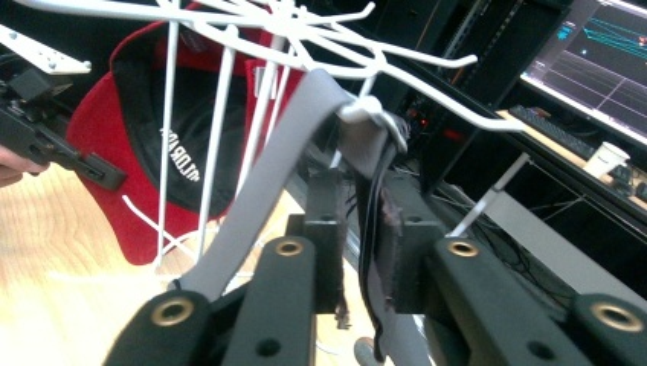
[request] Give me the range from the camera to the lit monitor at (601, 61). Answer in a sentence.
[reply] The camera's distance to the lit monitor at (601, 61) comes out to 117.5 cm.
[request] Who's closer to the camera, pixel (64, 159) or the paper cup at (606, 160)? Answer in a sentence.
[reply] Between pixel (64, 159) and the paper cup at (606, 160), the lens is nearest to pixel (64, 159).
[request] Along the camera's depth axis, how much farther is pixel (600, 128) than pixel (58, 77)? Answer in a sentence.
[reply] Subtracting the depth of pixel (58, 77) from that of pixel (600, 128) gives 89.1 cm.
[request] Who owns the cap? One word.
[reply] Unknown
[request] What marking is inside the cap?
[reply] White lettering
[request] Looking at this photo, is pixel (554, 67) or pixel (38, 203) farther from where the picture was taken? Answer in a sentence.
[reply] Between pixel (554, 67) and pixel (38, 203), the object deeper in the scene is pixel (554, 67).
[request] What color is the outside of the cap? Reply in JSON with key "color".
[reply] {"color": "red"}
